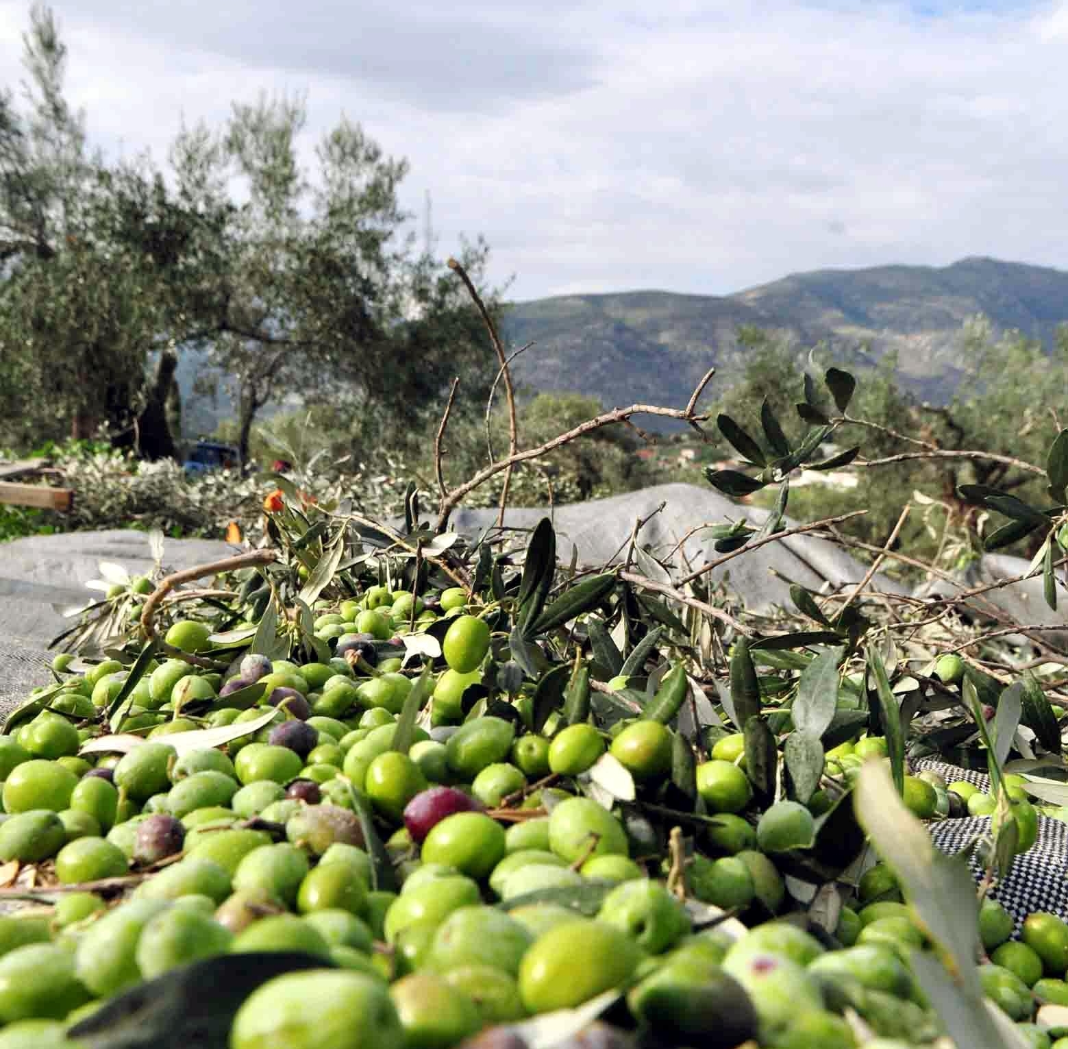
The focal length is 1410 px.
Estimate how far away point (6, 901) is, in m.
0.360
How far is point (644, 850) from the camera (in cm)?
36.8
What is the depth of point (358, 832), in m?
0.368
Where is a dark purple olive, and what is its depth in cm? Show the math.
Location: (436, 808)
Opposite edges: (404, 823), (470, 795)
Span in the image = sqrt((470 - 404)**2 + (823 - 795)**2) = 72 px
Physical span ~ 1.9 cm
Distance = focal length * physical span / span in the image = 1410 * 1.9 / 72 = 37.2 cm
